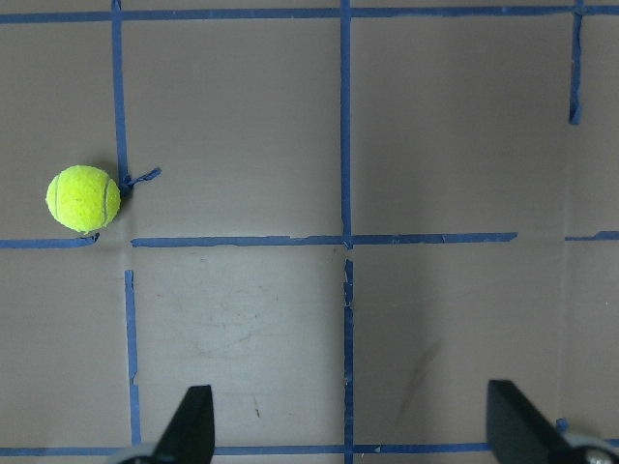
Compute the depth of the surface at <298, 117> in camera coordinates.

0.476 m

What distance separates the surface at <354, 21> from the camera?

0.467 m

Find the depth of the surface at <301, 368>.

0.500 m

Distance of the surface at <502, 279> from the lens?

0.492 m

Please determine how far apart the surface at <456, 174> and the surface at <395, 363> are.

0.220 m

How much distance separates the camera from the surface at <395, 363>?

0.500 m

